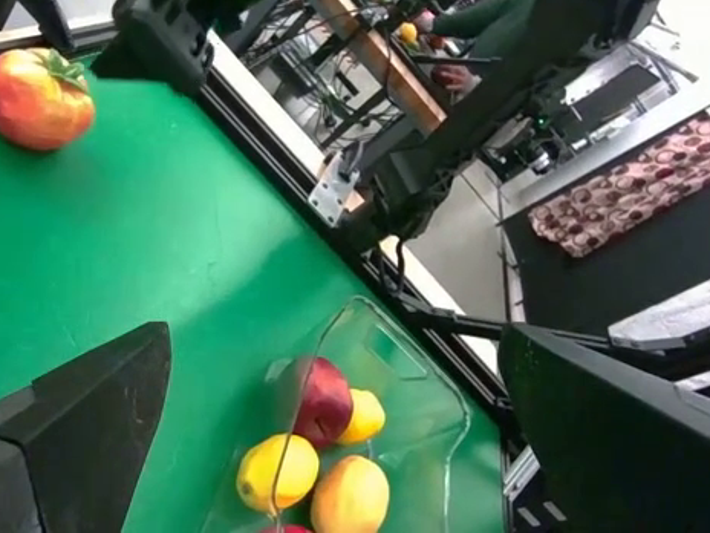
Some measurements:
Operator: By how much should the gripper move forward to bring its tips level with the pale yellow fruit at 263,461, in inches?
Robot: 8
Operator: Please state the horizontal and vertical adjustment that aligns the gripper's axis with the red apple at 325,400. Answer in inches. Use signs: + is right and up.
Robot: 1, -7
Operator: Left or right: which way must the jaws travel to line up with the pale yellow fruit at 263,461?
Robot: left
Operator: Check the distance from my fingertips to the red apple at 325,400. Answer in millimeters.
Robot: 305
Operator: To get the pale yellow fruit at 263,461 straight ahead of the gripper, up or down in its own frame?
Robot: down
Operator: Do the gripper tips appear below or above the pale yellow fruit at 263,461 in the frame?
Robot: above
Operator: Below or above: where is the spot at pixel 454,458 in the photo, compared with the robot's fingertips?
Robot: below
